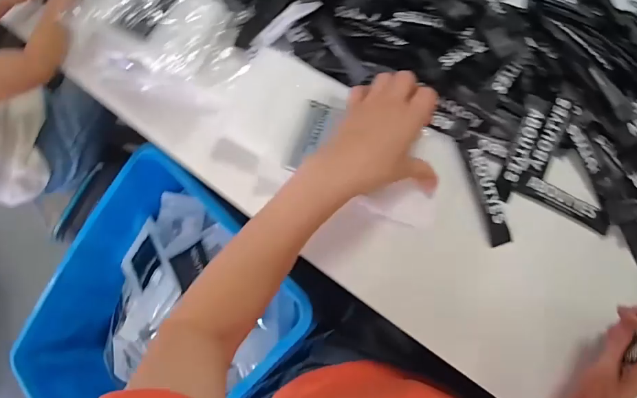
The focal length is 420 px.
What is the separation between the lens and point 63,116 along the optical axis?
77.6 cm

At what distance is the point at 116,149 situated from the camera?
924 mm

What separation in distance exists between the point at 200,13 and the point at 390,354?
0.496m

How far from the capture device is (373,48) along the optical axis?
1.576ft

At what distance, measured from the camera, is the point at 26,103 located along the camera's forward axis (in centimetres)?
74.0

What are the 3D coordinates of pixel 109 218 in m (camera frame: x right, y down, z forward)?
(-0.383, 0.032, 0.710)

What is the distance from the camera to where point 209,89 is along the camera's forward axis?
19.60 inches

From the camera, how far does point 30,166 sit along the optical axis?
0.710m

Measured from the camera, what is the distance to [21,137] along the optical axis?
0.701 metres

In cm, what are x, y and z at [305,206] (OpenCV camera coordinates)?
(-1.1, 0.6, 35.7)

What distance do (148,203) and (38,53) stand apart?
1.202 ft

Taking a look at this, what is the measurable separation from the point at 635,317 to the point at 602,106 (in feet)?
0.736

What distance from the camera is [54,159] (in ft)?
2.556

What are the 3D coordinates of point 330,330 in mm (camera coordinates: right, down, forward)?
(18, 190, 592)

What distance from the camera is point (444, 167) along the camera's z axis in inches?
17.29
